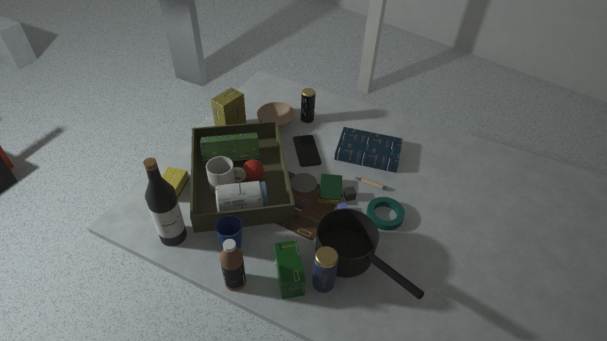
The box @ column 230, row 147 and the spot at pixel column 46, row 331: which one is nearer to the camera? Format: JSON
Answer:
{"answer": "box @ column 230, row 147"}
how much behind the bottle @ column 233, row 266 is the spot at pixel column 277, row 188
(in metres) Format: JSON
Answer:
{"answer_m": 0.34}
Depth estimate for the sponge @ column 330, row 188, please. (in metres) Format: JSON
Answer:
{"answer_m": 1.31}
